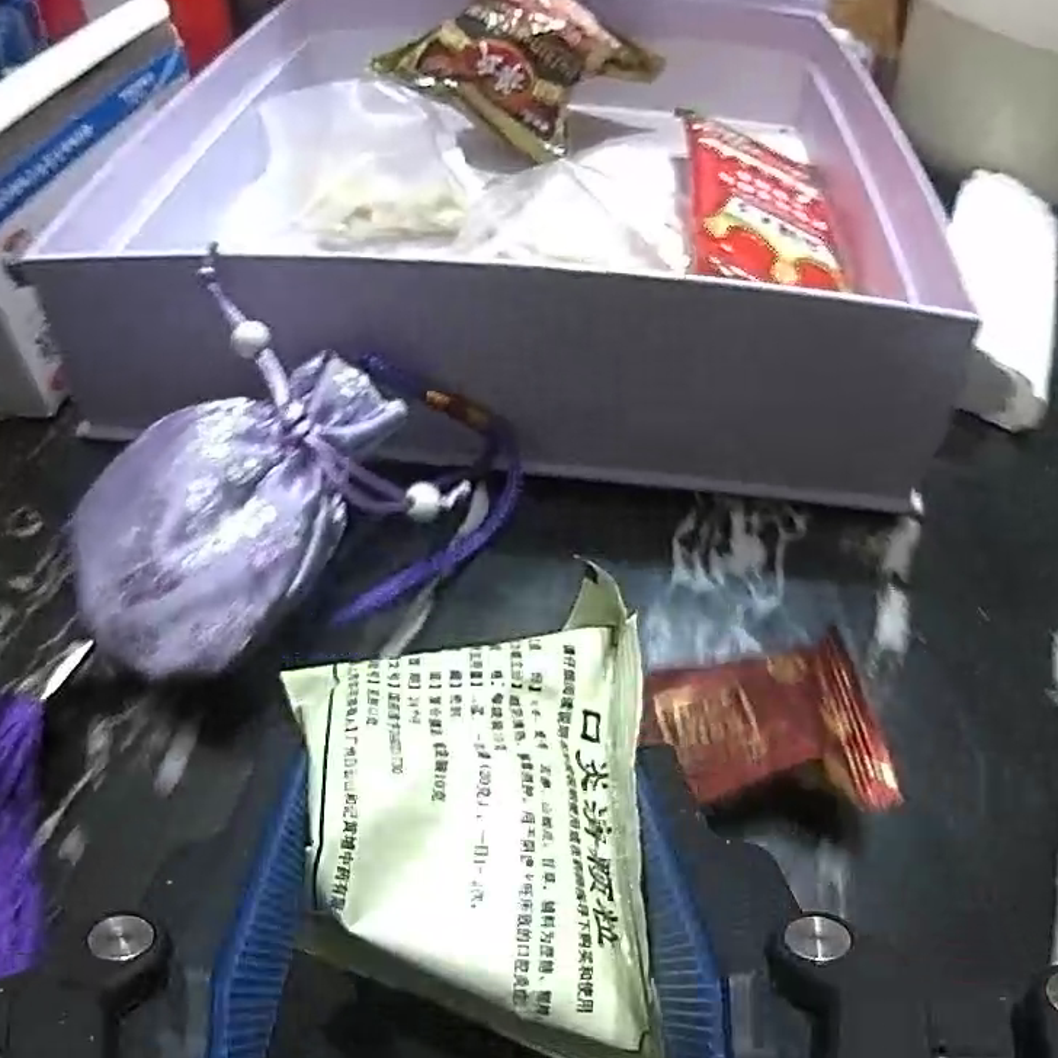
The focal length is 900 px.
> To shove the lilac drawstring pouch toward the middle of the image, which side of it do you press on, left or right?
left
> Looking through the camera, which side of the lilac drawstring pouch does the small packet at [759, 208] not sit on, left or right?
left
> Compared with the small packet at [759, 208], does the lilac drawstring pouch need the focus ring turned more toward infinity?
no
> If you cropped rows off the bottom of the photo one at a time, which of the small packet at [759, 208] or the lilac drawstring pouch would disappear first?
the lilac drawstring pouch
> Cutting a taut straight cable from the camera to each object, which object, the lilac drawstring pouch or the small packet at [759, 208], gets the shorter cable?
the lilac drawstring pouch
